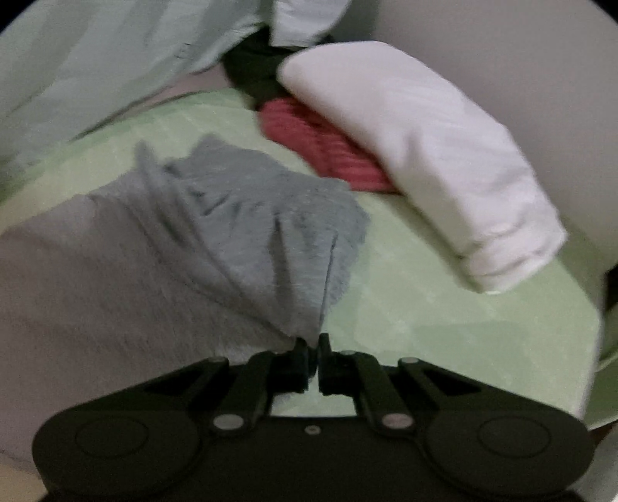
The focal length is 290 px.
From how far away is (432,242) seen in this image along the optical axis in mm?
238

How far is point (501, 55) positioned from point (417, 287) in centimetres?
37.6

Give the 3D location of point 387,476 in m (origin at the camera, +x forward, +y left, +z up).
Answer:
(0.039, -0.013, -0.036)

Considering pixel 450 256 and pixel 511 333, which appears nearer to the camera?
pixel 511 333

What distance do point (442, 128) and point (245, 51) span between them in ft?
1.128

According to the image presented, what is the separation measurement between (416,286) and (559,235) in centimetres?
17.4

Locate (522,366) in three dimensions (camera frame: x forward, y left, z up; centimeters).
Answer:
(17.4, -16.3, -7.8)

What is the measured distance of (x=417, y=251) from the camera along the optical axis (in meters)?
0.229

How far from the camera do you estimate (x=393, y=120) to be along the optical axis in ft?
0.760

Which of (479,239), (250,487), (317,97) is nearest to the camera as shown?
(250,487)

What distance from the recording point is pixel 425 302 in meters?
0.200

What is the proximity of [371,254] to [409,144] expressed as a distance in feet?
0.336

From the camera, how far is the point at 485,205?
191 mm

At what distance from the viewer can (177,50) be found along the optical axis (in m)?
0.304

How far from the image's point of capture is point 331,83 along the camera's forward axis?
0.266 m

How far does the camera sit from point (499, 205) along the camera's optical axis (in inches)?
7.54

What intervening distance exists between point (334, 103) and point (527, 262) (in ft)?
0.769

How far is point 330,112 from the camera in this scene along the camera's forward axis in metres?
0.270

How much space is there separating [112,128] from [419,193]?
433 millimetres

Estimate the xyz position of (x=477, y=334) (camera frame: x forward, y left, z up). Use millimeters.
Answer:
(188, -121, -51)

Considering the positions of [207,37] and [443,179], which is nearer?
[443,179]

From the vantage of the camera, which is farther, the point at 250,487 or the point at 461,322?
the point at 461,322

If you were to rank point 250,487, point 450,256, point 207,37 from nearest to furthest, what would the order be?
point 250,487, point 450,256, point 207,37
